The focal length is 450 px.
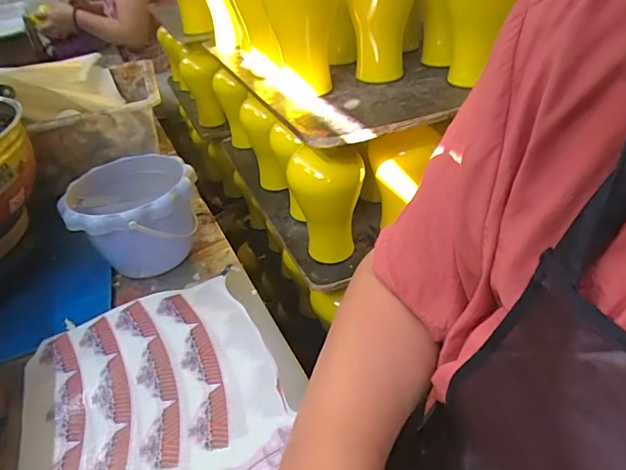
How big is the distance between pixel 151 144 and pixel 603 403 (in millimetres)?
791

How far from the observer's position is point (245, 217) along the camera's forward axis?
4.637 ft

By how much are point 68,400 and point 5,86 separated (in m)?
0.458

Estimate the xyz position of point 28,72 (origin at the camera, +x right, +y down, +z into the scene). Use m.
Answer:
(-0.441, -0.251, 0.701)

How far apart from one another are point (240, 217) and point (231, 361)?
3.451 ft

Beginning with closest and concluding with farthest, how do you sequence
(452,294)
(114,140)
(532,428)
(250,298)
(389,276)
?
(532,428) < (452,294) < (389,276) < (250,298) < (114,140)

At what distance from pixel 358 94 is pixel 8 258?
0.508 m

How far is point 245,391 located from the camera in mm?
436

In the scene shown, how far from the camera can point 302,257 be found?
71.7cm

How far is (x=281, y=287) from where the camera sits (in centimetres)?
125.2

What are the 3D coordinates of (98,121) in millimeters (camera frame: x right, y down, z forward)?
(-337, -178, 713)

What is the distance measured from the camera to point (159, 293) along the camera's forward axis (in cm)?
54.7

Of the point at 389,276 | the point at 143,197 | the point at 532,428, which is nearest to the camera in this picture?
the point at 532,428

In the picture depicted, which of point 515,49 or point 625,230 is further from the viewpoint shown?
point 515,49

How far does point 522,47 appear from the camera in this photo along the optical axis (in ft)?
0.709

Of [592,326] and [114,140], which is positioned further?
[114,140]

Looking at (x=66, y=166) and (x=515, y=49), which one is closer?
(x=515, y=49)

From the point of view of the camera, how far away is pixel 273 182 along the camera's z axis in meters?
0.938

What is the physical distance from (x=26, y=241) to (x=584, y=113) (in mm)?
636

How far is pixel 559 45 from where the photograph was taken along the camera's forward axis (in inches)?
7.59

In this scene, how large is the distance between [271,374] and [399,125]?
0.322m

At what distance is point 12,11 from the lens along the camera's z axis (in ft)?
7.143

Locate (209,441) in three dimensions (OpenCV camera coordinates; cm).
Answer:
(-9.1, 18.0, 39.5)
